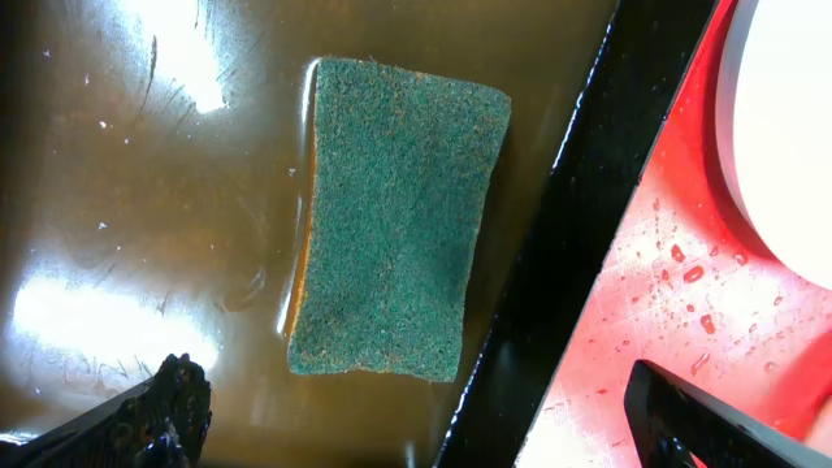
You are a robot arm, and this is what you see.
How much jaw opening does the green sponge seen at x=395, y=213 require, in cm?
About 5.8 cm.
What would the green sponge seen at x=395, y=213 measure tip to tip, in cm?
Best guess, 10.3 cm.
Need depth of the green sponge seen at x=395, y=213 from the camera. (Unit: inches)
Depth: 5.5 in.
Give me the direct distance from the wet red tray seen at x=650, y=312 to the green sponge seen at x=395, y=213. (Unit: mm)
They're about 116 mm apart.
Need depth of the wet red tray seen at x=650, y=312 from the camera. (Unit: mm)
Roughly 174 mm from the viewpoint.
